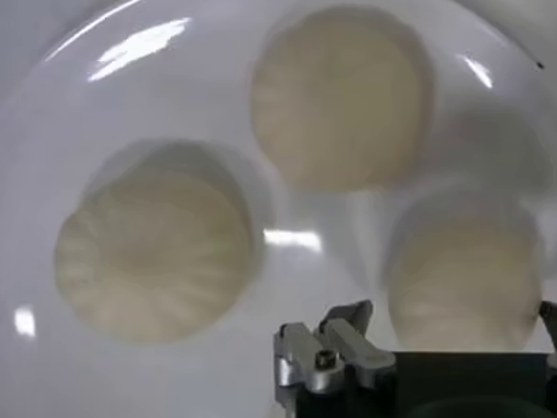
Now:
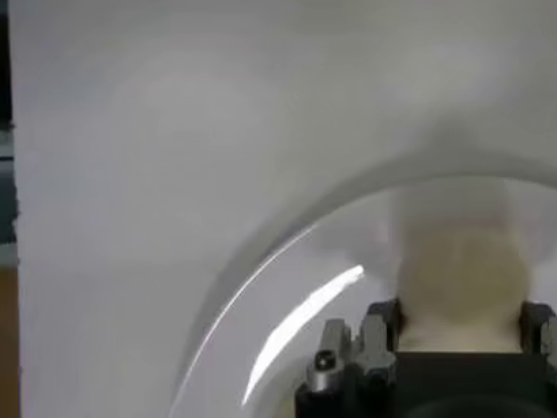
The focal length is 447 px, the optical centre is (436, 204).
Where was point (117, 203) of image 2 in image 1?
out of view
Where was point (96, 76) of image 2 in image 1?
out of view
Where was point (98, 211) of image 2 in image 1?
out of view
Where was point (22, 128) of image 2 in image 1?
out of view
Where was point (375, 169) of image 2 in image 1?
out of view
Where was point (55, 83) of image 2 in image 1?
out of view
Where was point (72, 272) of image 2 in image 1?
out of view
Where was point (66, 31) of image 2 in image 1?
out of view
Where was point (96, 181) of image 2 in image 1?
out of view
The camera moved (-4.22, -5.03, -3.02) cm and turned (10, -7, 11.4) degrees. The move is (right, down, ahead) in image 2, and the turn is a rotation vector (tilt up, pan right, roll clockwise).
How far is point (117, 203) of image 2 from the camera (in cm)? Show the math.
In image 1: out of view, so can't triangulate
Depth: about 27.3 cm
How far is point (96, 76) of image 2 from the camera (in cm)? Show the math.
In image 1: out of view, so can't triangulate
Depth: about 28.0 cm
